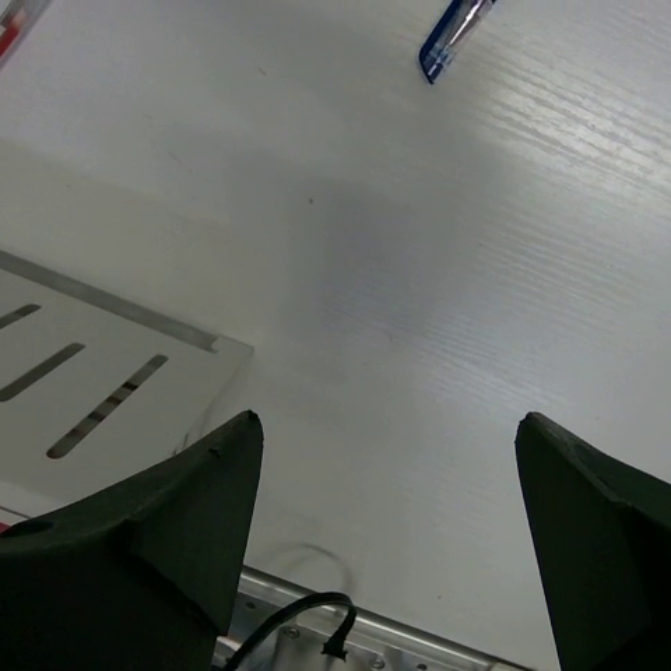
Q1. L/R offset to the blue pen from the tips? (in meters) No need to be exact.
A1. Roughly 0.03 m to the right.

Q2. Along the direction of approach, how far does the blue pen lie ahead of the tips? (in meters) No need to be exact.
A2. 0.15 m along the approach axis.

